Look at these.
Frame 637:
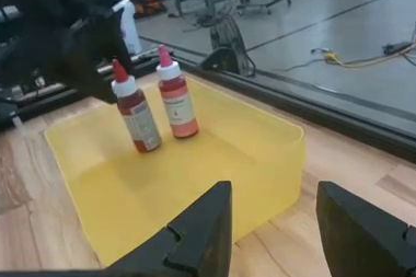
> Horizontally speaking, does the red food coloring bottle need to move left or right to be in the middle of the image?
Right
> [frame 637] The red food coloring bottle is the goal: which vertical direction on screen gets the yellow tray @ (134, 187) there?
Up
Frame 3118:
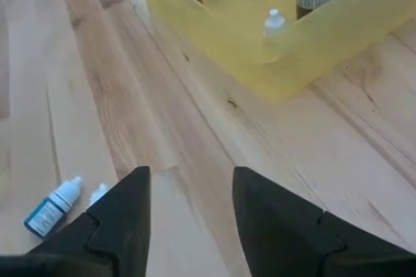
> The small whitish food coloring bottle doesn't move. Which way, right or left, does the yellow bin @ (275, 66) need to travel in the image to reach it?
Left
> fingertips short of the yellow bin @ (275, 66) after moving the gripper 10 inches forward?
No
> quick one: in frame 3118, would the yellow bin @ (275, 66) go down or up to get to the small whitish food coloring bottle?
Down
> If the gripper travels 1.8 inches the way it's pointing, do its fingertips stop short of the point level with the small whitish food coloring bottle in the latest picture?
Yes
